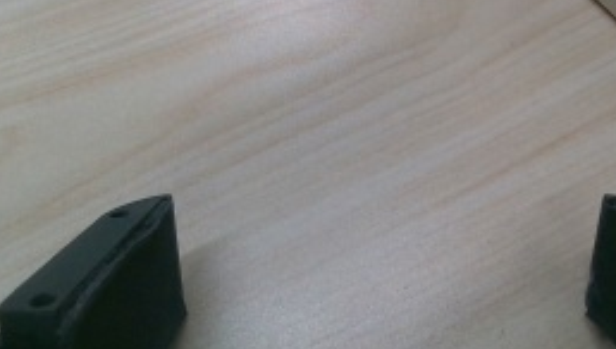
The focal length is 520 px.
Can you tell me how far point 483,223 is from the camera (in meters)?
0.115

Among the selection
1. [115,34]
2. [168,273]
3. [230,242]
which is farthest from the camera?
[115,34]

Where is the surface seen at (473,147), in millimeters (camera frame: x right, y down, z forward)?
(41, -7, 126)

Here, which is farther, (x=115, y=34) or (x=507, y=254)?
(x=115, y=34)

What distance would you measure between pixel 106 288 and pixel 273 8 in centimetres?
10.6

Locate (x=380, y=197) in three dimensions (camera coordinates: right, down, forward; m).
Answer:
(0.017, 0.005, 0.120)

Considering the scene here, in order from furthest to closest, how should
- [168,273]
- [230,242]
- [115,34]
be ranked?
[115,34], [230,242], [168,273]

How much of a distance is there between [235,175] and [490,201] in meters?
0.060

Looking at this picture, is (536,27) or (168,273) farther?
(536,27)

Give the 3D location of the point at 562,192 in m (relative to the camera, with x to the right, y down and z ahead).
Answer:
(0.060, 0.004, 0.118)

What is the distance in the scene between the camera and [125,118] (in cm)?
13.4

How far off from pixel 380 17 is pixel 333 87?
0.029 metres

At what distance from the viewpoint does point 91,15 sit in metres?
0.154

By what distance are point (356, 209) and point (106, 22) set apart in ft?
0.304

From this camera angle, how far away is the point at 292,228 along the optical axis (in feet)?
0.382

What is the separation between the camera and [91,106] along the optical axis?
0.137m

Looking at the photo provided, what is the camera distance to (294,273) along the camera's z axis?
11.1 centimetres

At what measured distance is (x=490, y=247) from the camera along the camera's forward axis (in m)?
0.112

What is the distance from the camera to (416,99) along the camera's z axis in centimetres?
13.4

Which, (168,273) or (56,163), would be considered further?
(56,163)

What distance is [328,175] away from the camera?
123mm

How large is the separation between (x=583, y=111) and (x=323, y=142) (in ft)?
0.222
